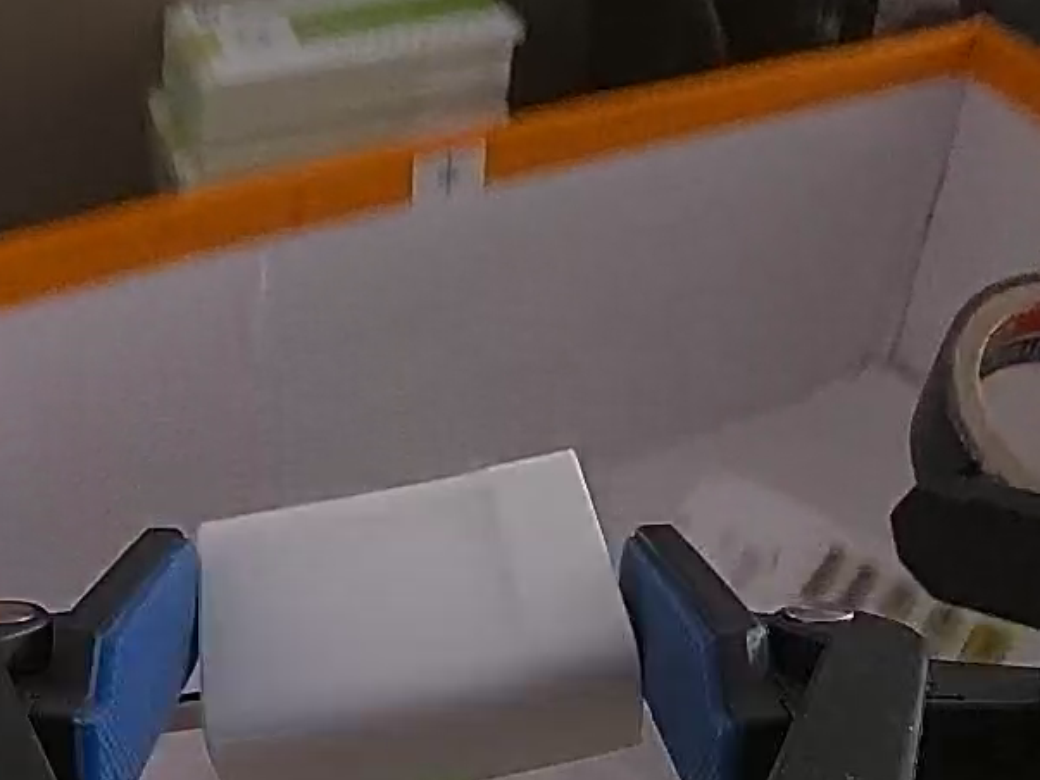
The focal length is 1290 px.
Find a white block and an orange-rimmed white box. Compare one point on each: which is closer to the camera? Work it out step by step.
White block: pixel (419, 635), depth ≈ 12.4 cm
Orange-rimmed white box: pixel (697, 285), depth ≈ 28.9 cm
Depths: 12.4 < 28.9
Answer: white block
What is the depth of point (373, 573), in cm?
13.0
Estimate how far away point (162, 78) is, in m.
0.383
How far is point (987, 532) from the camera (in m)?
0.151
